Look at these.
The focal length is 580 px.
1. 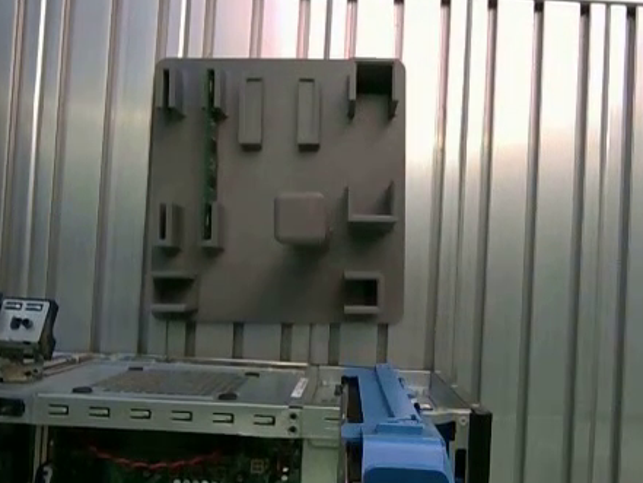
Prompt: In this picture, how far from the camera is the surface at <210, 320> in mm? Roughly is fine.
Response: about 471 mm

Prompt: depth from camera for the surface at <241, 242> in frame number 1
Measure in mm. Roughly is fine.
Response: about 475 mm

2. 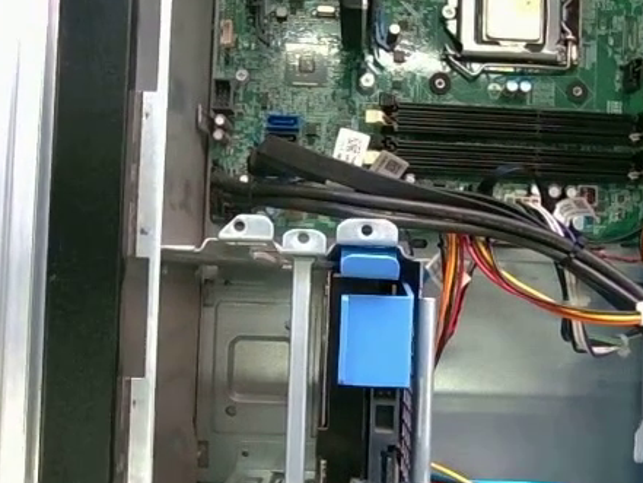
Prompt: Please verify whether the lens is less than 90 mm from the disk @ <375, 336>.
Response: no

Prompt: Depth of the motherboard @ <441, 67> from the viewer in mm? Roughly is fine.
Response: about 311 mm

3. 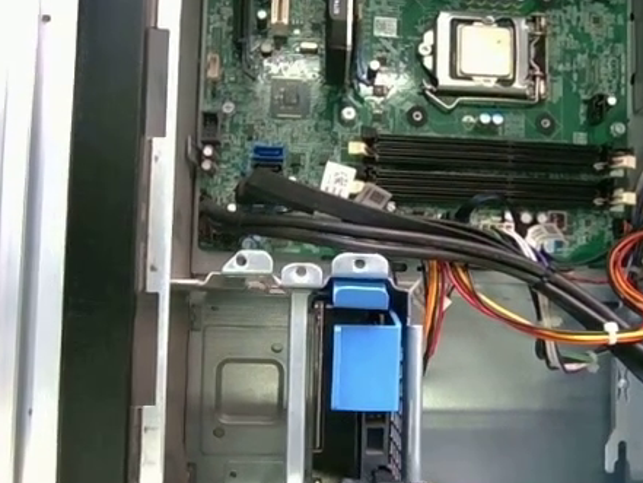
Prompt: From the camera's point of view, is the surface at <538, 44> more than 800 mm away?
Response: no

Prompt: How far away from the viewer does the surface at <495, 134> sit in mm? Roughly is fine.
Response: about 327 mm

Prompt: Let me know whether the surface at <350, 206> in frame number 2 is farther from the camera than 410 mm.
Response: no

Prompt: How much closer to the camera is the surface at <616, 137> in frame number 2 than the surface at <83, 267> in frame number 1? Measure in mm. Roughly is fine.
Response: 187 mm

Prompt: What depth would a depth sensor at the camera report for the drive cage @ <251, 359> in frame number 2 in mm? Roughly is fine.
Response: about 314 mm

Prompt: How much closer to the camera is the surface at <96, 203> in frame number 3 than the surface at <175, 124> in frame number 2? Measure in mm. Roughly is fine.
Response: 89 mm

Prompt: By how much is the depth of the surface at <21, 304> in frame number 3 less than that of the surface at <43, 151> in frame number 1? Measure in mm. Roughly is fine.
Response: 167 mm

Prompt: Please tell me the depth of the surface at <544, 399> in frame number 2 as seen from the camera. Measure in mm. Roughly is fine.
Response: about 311 mm

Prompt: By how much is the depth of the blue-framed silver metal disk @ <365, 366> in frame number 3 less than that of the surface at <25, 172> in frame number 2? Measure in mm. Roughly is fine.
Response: 158 mm

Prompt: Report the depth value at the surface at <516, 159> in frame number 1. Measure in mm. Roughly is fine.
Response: about 482 mm

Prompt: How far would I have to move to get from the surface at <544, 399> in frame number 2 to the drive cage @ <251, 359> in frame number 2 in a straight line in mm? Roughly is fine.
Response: about 164 mm

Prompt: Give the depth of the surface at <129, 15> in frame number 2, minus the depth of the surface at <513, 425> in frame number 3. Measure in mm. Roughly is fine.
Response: -173 mm

